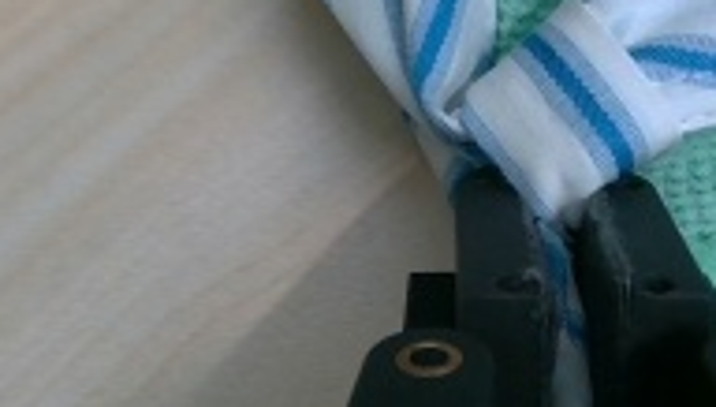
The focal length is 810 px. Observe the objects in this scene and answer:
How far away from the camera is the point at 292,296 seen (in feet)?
0.379

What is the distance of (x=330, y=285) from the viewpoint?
0.116 metres

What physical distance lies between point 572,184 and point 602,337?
0.76 inches

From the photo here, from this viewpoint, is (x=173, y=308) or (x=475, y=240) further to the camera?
(x=173, y=308)

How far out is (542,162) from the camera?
91mm

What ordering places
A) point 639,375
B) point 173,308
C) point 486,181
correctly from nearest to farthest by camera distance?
point 639,375, point 486,181, point 173,308

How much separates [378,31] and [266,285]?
0.040 m

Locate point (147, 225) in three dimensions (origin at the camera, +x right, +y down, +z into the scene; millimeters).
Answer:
(-29, 3, 119)

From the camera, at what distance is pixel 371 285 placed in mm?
116

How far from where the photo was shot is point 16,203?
120 mm

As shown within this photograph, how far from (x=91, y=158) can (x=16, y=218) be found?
0.041 feet

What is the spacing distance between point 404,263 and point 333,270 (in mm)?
10

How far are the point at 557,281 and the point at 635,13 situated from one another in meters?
0.034

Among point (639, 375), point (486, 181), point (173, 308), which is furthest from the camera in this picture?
point (173, 308)

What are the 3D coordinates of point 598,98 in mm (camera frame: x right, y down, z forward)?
(27, -12, 89)

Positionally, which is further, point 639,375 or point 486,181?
point 486,181

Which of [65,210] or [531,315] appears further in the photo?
[65,210]

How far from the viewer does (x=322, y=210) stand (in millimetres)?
119

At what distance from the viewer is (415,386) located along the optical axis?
0.068 meters

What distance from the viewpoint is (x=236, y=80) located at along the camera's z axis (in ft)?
0.413

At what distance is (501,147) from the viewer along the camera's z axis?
0.303ft

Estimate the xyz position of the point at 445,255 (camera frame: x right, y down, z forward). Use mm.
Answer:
(13, 7, 115)

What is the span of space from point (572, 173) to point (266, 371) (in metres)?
0.050
